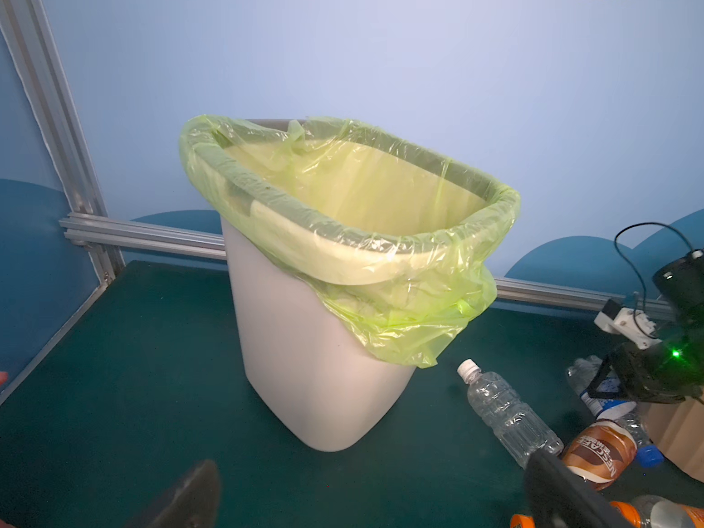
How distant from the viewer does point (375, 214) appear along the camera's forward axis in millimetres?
407

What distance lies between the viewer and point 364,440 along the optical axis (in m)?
0.379

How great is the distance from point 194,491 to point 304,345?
18.2 cm

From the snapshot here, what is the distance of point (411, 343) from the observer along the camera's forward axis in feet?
0.722

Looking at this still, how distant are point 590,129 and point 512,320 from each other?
1.158 feet

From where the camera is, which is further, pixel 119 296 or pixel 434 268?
pixel 119 296

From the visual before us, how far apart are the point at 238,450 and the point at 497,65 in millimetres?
576

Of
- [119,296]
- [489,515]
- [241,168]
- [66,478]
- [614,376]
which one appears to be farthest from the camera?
[119,296]

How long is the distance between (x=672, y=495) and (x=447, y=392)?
0.343 meters

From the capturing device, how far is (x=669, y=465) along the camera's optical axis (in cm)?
42.8

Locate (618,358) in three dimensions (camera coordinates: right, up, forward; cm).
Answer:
(36.2, -11.9, 38.4)

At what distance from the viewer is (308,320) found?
9.34 inches

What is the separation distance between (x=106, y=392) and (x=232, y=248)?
0.867ft

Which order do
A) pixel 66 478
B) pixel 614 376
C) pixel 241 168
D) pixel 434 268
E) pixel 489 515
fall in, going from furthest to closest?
pixel 614 376 > pixel 489 515 > pixel 66 478 > pixel 241 168 > pixel 434 268

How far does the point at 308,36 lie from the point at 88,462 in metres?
0.522

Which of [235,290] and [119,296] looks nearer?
[235,290]

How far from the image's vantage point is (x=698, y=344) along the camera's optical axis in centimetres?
31.1

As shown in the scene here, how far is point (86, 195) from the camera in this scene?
0.492m

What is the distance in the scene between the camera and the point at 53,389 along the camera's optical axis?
0.369 m

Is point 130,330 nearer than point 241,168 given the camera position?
No

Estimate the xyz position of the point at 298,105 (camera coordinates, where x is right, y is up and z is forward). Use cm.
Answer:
(-7.5, 20.9, 45.7)

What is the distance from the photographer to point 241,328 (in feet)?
1.138

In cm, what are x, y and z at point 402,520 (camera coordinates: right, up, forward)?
(5.6, -26.7, 31.6)
